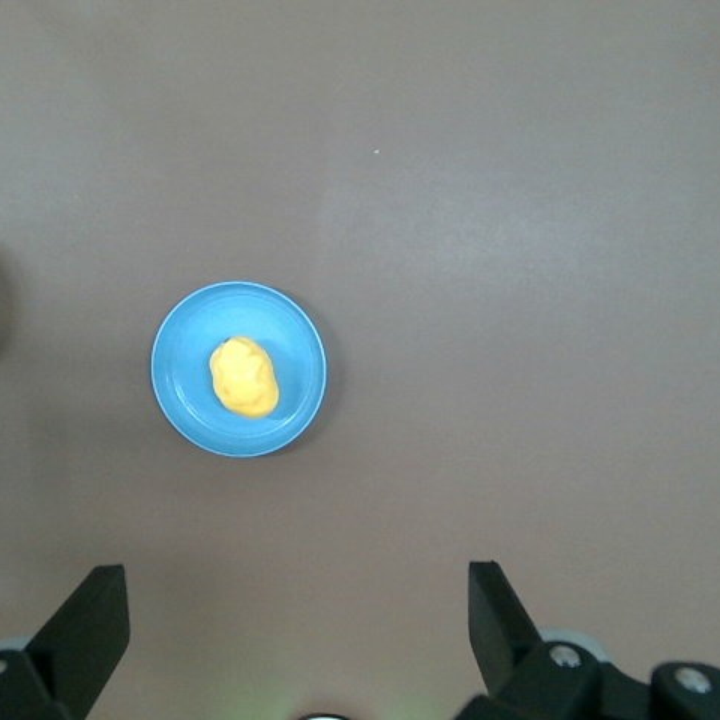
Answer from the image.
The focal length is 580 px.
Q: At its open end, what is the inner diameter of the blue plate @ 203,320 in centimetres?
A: 18.3 centimeters
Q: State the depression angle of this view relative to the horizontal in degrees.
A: 83°
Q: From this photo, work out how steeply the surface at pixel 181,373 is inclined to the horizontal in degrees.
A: 13°
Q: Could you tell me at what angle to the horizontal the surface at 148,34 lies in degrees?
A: 0°
